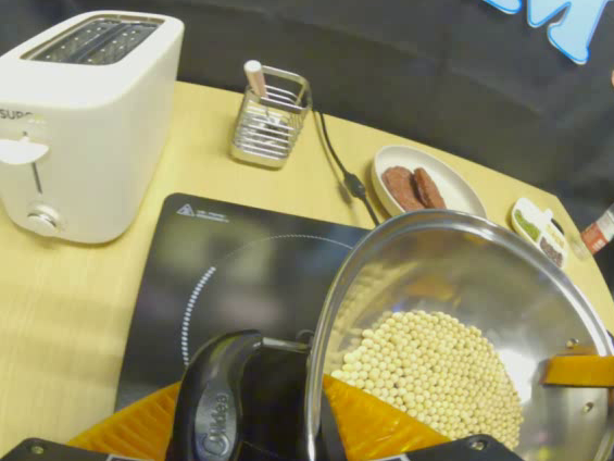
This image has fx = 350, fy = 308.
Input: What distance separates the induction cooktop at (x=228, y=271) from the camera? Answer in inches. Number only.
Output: 10.7
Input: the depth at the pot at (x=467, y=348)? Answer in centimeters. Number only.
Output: 23.5
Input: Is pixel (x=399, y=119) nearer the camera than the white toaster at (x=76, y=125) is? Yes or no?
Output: no
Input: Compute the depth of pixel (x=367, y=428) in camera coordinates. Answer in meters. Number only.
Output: 0.097
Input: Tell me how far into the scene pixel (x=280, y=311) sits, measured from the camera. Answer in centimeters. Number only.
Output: 26.3
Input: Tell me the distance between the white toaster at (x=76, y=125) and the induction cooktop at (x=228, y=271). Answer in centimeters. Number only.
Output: 16.9
